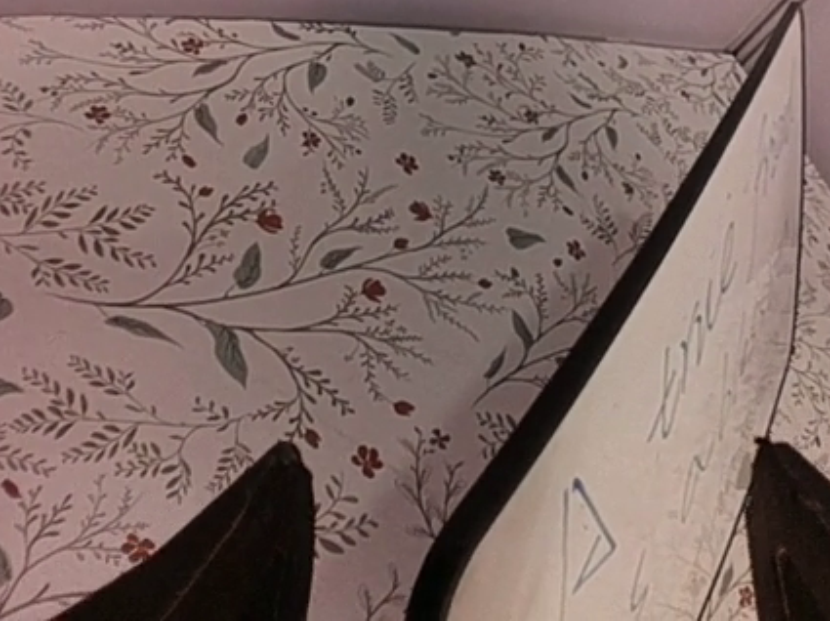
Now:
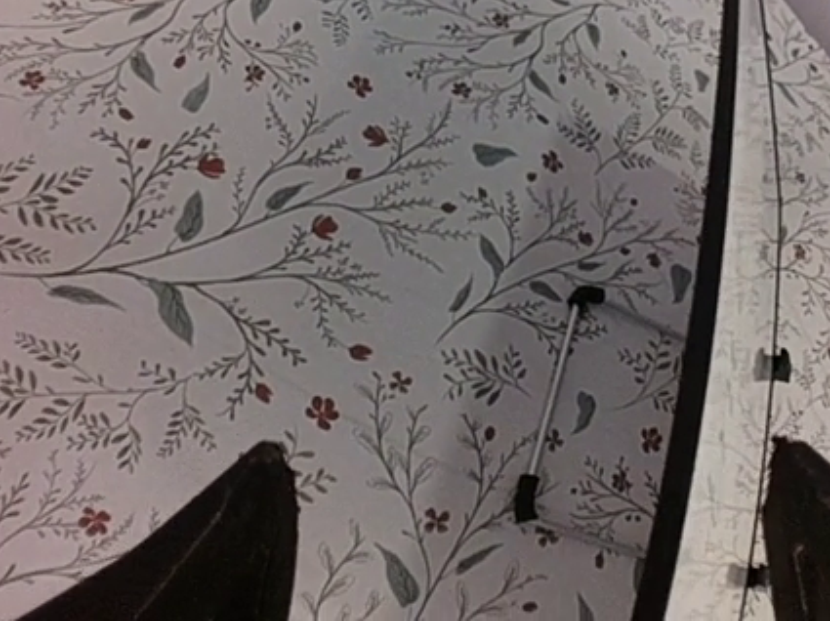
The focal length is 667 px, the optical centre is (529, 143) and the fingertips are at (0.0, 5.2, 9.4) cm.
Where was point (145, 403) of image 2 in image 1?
[197, 437]
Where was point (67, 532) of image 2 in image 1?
[108, 556]
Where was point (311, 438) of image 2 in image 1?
[356, 484]
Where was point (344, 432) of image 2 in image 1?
[387, 481]
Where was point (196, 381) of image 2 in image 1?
[248, 421]
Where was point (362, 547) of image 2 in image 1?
[399, 591]
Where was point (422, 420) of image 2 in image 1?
[459, 475]
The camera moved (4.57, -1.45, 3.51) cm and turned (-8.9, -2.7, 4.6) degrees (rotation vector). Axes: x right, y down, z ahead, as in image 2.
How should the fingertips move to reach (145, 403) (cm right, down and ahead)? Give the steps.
Same point in image 1: (197, 437)
Lens distortion: too large to triangulate
Depth by eye ≈ 26.4 cm
Right of the camera ≈ -18.2 cm
Down from the camera ≈ 12.3 cm
Offset = (right, down, depth) - fingertips = (-18.2, 12.3, 26.4) - (0.0, 5.2, 9.4) = (-18.2, 7.1, 17.0) cm
If I closed now, would that point be between the fingertips? no
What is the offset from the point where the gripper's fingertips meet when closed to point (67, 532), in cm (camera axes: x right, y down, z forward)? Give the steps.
Same point in image 1: (108, 556)
Lens distortion: too large to triangulate
Depth by eye ≈ 21.2 cm
Right of the camera ≈ -20.6 cm
Down from the camera ≈ 17.3 cm
Offset = (right, down, depth) - fingertips = (-20.6, 17.3, 21.2) - (0.0, 5.2, 9.4) = (-20.6, 12.1, 11.8) cm
If I closed now, would that point be between the fingertips? no
